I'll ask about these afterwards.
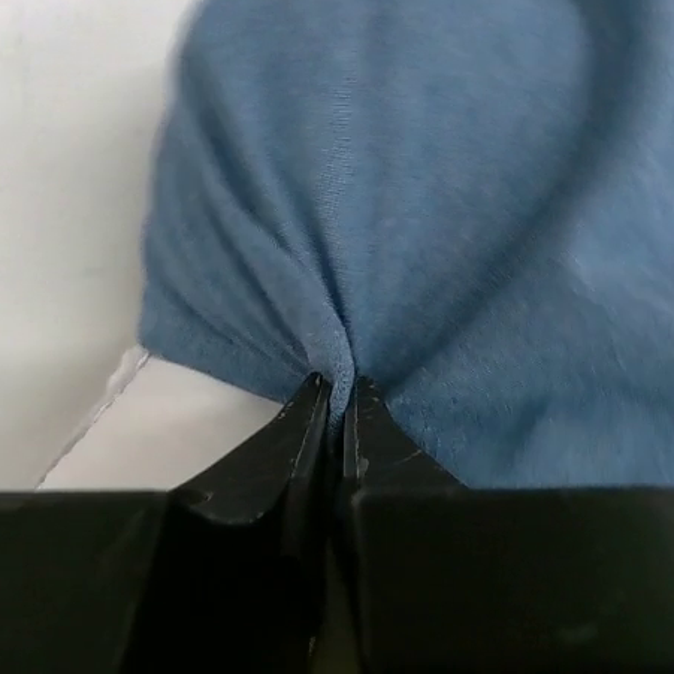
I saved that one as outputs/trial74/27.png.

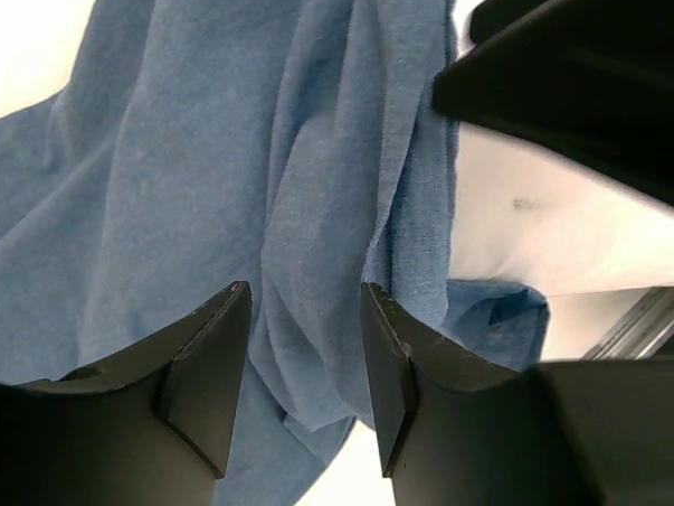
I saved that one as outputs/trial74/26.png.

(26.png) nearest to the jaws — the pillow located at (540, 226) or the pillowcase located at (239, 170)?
the pillowcase
